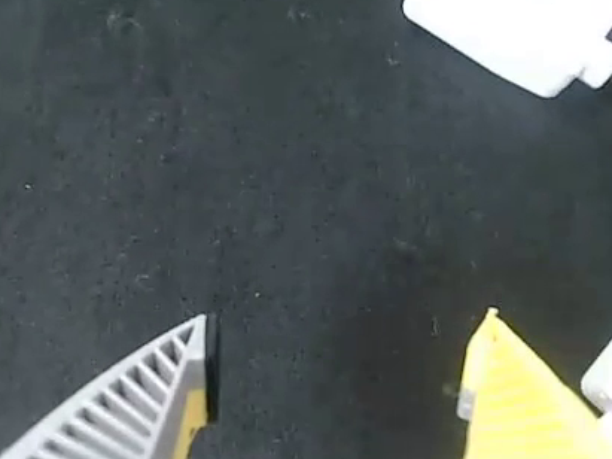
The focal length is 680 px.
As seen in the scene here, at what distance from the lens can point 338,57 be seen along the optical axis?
7.77 inches

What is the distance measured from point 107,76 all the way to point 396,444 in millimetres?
131

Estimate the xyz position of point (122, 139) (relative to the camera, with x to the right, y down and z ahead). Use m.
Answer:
(-0.053, -0.026, 0.194)

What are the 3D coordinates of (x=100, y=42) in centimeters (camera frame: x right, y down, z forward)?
(-6.2, -5.7, 20.2)

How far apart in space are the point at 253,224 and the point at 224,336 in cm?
3.1

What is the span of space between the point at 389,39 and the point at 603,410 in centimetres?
11.2

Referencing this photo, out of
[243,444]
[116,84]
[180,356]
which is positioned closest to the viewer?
[180,356]

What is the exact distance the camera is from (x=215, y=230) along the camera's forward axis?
0.19 metres

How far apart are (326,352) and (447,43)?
0.307 feet

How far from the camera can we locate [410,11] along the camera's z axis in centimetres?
19.1

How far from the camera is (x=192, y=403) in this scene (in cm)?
11.1

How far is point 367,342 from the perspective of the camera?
0.580 feet

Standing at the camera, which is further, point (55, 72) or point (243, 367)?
point (55, 72)

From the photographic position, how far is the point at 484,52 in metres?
0.19

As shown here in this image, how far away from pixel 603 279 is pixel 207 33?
0.13 meters

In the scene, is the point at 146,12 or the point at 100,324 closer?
the point at 100,324

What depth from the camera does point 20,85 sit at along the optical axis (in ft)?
0.65

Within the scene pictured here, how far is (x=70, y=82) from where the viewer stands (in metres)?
0.20

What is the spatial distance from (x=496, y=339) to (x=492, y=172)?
74mm

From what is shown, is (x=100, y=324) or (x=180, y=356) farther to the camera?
(x=100, y=324)

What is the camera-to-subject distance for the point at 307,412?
6.81 inches

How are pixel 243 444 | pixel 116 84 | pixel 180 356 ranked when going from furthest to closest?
pixel 116 84
pixel 243 444
pixel 180 356

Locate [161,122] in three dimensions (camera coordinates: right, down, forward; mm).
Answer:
(-42, -31, 194)
